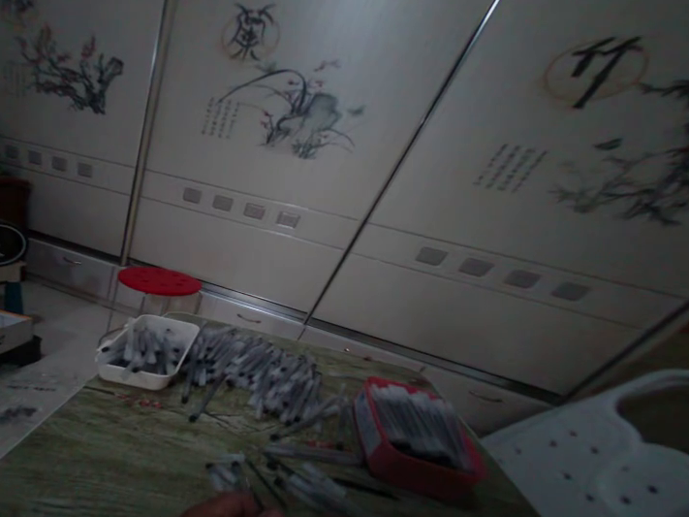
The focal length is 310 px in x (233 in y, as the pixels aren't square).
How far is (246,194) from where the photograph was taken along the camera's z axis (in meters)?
1.29

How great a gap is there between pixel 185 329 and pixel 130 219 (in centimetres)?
113.1

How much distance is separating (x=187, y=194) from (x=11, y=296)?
2.961 ft

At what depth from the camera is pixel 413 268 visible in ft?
4.23

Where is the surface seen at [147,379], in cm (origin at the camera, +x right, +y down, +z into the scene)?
(-27.1, 22.4, 35.3)

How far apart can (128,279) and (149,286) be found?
10.2 cm

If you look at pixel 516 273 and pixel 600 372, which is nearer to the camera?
pixel 516 273

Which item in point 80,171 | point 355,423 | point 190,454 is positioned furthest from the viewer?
point 80,171

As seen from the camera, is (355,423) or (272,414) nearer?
(272,414)

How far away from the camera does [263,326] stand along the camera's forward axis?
132.4 centimetres

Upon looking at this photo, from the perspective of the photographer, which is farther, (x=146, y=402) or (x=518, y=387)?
(x=518, y=387)

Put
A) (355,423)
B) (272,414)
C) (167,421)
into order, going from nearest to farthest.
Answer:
(167,421) → (272,414) → (355,423)

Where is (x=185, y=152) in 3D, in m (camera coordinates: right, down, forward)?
(-0.649, -0.589, 1.255)

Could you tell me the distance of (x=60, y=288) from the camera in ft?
4.62

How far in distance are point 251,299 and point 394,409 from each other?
3.288 feet

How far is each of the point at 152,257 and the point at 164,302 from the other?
302mm

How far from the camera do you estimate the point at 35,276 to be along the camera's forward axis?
141.0 centimetres

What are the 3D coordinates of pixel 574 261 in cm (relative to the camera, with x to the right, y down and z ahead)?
(70.8, 3.5, 133.1)

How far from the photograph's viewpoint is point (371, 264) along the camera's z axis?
4.275 ft

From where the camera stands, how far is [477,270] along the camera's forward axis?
51.25 inches

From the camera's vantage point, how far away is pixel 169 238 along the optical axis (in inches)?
52.02

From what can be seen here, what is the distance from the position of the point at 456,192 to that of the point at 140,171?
1.22 meters

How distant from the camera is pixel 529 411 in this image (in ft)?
4.93
